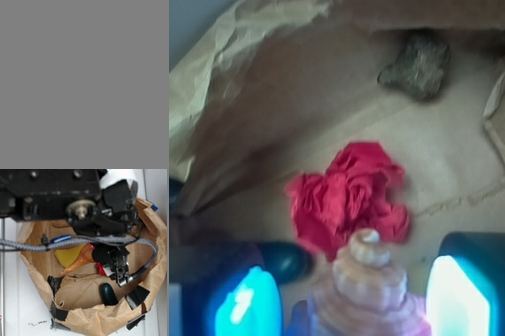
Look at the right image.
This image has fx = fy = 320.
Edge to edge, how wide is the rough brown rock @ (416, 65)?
roughly 30 millimeters
